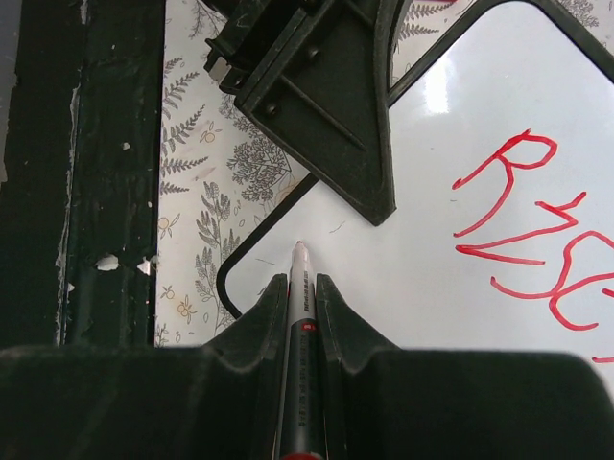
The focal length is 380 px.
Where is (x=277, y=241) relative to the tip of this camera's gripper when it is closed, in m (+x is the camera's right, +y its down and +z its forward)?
(-0.014, -0.015, 0.052)

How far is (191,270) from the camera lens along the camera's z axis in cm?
26.7

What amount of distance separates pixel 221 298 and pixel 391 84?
0.482 feet

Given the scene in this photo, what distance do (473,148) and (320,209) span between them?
7.4 cm

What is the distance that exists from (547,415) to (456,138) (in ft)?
0.49

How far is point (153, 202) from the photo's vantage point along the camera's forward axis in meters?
0.28

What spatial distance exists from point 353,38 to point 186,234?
179mm

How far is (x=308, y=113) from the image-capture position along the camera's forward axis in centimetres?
16.6

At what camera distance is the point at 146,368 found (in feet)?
0.11

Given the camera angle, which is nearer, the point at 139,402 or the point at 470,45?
the point at 139,402

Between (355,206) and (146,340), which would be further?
(146,340)

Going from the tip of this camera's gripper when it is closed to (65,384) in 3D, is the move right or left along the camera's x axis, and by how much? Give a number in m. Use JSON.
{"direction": "left", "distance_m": 0.020}

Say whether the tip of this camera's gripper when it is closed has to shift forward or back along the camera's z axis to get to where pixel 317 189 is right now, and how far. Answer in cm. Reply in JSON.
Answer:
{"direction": "forward", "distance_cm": 3.7}

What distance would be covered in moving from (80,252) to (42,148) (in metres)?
0.09

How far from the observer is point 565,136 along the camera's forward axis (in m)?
0.15

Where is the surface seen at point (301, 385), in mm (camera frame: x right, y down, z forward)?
(-1, 35, 87)

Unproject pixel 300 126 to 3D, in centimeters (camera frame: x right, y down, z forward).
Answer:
(-0.3, -4.8, 16.8)

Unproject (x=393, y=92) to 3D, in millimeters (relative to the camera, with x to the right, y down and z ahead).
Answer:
(38, -62, 164)

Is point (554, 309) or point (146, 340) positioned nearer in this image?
point (554, 309)

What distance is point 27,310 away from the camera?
0.873 ft

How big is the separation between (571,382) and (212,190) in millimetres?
266

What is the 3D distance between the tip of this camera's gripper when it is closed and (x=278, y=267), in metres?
0.06

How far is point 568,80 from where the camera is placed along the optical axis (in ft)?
0.48

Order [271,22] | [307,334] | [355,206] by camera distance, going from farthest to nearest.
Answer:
[355,206] → [271,22] → [307,334]

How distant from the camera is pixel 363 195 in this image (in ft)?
0.56

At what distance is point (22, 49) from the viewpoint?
30.7 cm

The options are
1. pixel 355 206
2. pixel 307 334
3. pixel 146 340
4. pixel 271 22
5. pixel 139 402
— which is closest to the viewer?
pixel 139 402
